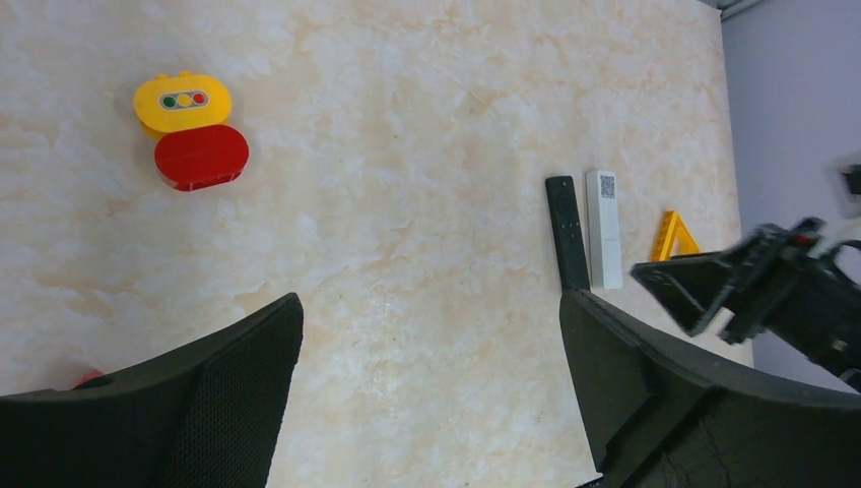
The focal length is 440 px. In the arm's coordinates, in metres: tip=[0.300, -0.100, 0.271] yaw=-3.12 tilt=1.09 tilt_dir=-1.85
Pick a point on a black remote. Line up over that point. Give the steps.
Black remote: at (560, 183)
Spot straight below the gripper: (287, 305)
Gap right in the picture ≈ 0.309 m
Gap up in the picture ≈ 0.147 m
Picture right, in the arm's axes = (cos(yaw), sin(yaw)) = (cos(-3.12), sin(-3.12)) = (-1.000, -0.022)
Picture up, in the arm's axes = (-sin(yaw), cos(yaw)) = (0.022, -1.000)
Move = gap right × picture right + gap up × picture up = 0.309 × (-1.000, -0.022) + 0.147 × (0.022, -1.000) = (-0.306, -0.154) m
Goal = tip + move = (0.300, -0.100) + (-0.306, -0.154) = (-0.006, -0.254) m
Distance to move = √((-0.306)² + (-0.154)²) = 0.343 m
Lined up before the move (within 0.02 m)? 0.343 ≥ 0.02, so no
